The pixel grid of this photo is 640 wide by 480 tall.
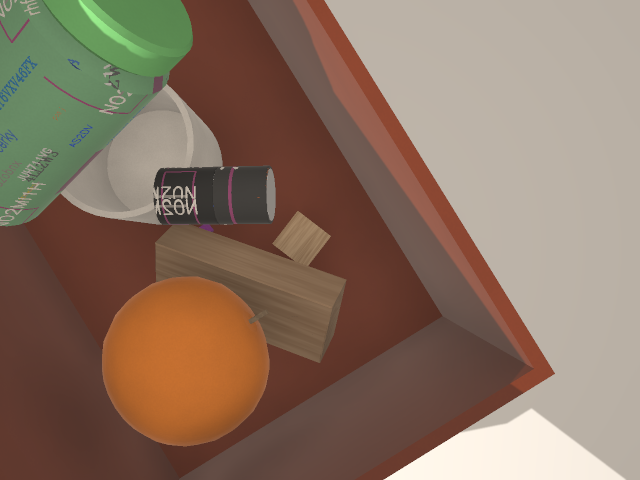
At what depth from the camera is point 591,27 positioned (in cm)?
39.5

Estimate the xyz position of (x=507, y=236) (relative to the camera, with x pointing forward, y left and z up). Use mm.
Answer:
(394, -116, 2)

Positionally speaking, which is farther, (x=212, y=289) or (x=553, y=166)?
(x=553, y=166)

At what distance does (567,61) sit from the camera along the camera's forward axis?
395 millimetres

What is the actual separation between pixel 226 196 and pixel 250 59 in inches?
5.91

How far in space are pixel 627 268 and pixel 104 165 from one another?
326mm

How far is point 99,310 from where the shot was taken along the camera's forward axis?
15.37 inches

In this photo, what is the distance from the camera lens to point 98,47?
0.683ft

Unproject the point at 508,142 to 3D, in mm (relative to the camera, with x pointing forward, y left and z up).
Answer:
(394, -117, 60)

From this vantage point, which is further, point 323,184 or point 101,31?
point 323,184

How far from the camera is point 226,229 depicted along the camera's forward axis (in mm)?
391

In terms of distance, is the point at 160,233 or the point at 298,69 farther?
the point at 160,233

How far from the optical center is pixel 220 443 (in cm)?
39.0

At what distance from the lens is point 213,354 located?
283 mm

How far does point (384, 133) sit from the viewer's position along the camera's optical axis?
9.11 inches

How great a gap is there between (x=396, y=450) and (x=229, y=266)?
146 mm

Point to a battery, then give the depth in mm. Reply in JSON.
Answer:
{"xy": [215, 195], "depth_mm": 274}

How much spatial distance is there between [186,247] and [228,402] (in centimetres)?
9.3
